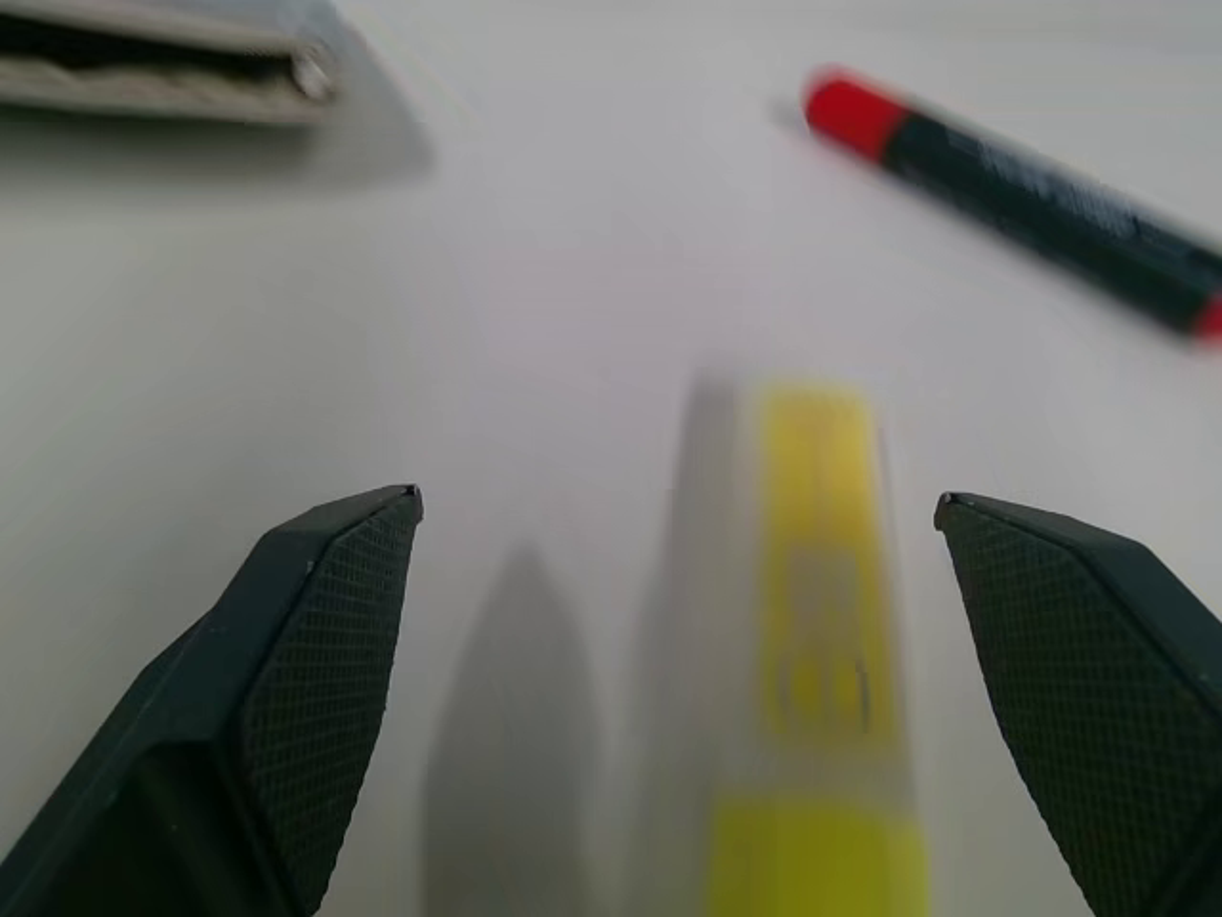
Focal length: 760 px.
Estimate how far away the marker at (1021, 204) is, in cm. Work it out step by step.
True size: about 2.2 cm
Edge pixels: (1005, 234), (1046, 160)
Apparent size = sqrt((1046 - 1005)^2 + (234 - 160)^2) = 85 px
Distance from the camera = focal length * true size / apparent size = 760 * 2.2 / 85 = 19.7 cm
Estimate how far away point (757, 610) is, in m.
0.12
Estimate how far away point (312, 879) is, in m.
0.07
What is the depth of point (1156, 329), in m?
0.18
